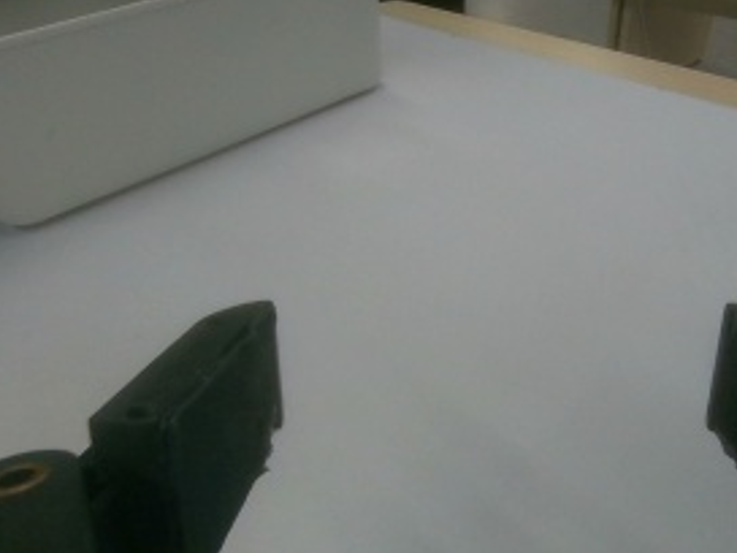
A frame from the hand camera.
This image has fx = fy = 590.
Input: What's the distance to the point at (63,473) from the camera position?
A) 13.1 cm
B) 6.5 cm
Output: B) 6.5 cm
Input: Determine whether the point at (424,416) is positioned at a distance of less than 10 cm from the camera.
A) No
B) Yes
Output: A) No
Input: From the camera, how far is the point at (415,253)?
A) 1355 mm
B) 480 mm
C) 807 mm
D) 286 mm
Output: D) 286 mm
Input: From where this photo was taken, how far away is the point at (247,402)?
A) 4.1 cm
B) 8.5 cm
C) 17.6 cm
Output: B) 8.5 cm
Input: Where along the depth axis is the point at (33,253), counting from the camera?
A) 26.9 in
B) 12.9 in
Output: B) 12.9 in
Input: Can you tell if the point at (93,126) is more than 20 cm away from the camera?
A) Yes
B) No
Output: A) Yes
